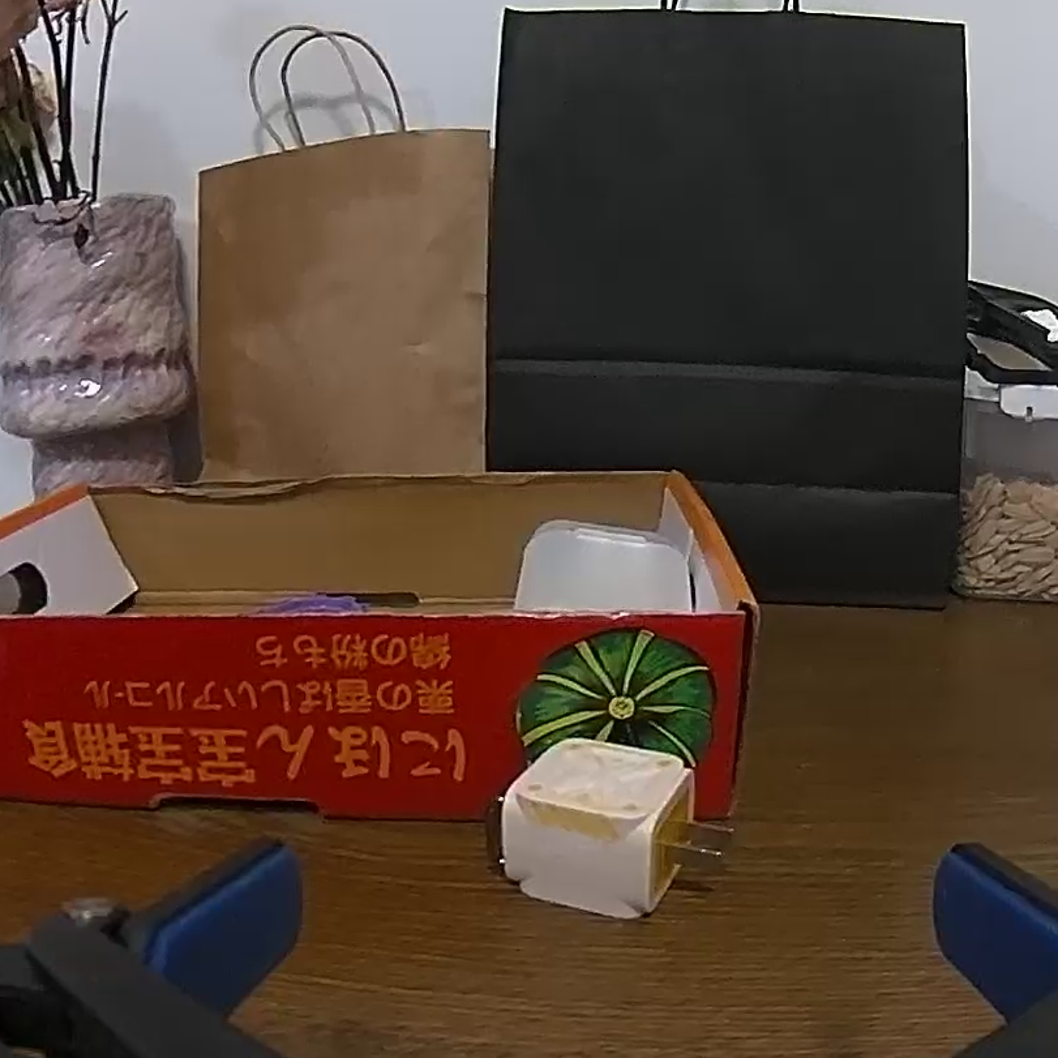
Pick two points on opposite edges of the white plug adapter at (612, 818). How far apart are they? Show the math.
Real span ~ 4.8 cm
Opposite edges: (595, 912), (626, 747)
Span in the image = sqrt((626 - 595)**2 + (912 - 747)**2) = 168 px
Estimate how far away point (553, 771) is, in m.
0.269
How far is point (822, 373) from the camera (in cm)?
49.2
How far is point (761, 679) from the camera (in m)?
0.422
